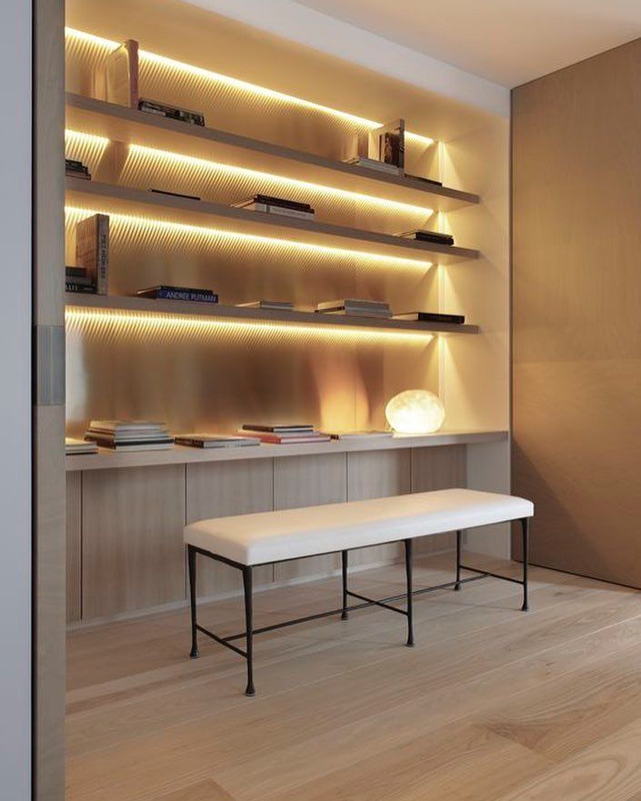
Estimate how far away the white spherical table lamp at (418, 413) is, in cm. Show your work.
Edges: (384, 412), (445, 412)
Physical span ≈ 30.8 cm
Span in pixels = 445 - 384 = 61 px
Focal length ≈ 720 px
Depth = focal length * physical span / span in pixels = 720 * 30.8 / 61 = 363.5 cm
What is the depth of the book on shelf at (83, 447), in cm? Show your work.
Edges: (65, 446), (97, 446)
Physical span ≈ 11.6 cm
Span in pixels = 97 - 65 = 32 px
Depth = focal length * physical span / span in pixels = 720 * 11.6 / 32 = 261.0 cm
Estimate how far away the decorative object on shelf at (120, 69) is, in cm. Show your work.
Edges: (128, 39), (128, 108)
Physical span ≈ 26.1 cm
Span in pixels = 108 - 39 = 69 px
Depth = focal length * physical span / span in pixels = 720 * 26.1 / 69 = 272.3 cm
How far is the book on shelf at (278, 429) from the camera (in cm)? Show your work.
Edges: (240, 430), (315, 430)
Physical span ≈ 33.1 cm
Span in pixels = 315 - 240 = 75 px
Depth = focal length * physical span / span in pixels = 720 * 33.1 / 75 = 317.8 cm
